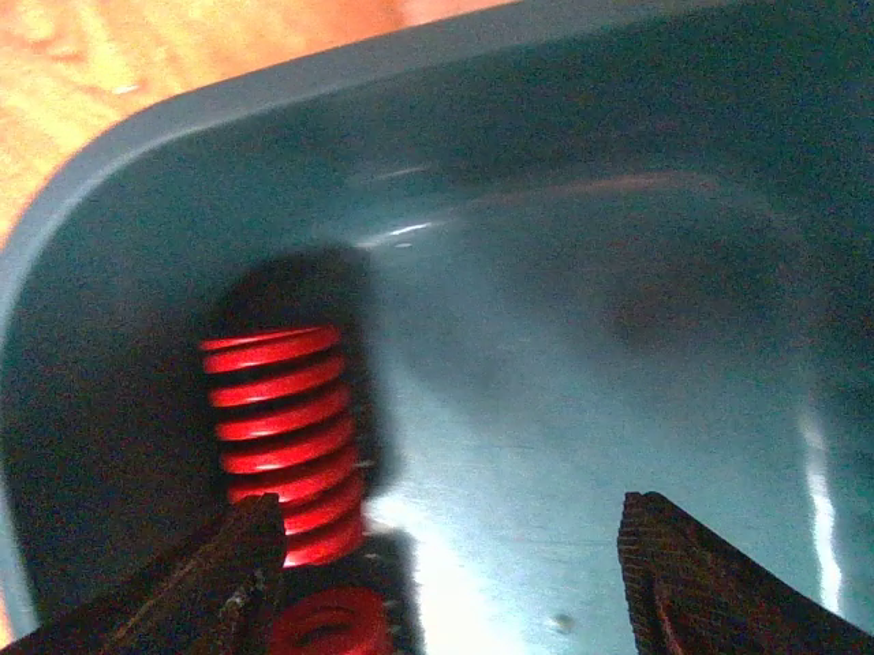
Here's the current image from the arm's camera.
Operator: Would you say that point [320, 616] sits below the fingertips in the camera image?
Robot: Yes.
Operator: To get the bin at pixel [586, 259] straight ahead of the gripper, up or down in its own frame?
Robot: Up.
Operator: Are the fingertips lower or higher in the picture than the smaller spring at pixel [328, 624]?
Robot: Higher.
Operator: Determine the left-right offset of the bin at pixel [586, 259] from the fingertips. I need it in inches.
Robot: 1.2 inches to the right.
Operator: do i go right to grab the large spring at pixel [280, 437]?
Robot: No.
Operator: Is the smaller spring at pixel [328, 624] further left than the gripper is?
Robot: Yes.
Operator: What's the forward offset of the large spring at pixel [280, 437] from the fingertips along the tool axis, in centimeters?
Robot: Approximately 2.0 centimeters.
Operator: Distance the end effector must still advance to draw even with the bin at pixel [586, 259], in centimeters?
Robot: Approximately 4.9 centimeters.
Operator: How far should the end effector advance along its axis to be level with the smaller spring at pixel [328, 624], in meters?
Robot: Approximately 0.016 meters.
